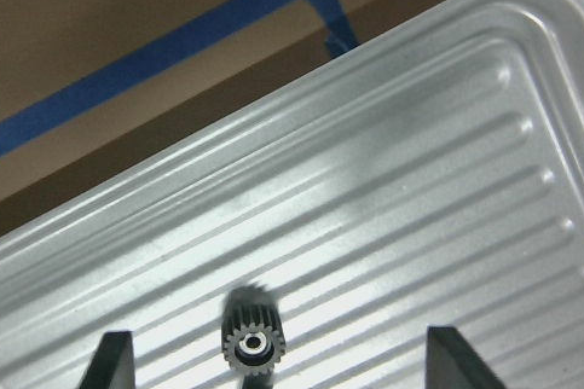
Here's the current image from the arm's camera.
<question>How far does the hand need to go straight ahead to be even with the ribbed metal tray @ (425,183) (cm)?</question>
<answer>Approx. 3.4 centimetres.</answer>
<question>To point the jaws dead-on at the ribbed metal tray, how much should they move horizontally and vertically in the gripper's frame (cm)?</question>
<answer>Right: 5.2 centimetres, up: 4.2 centimetres.</answer>
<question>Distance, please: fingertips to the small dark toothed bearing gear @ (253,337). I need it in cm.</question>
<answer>Approx. 3.5 centimetres.</answer>
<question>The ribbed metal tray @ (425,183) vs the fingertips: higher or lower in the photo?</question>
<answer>Higher.</answer>
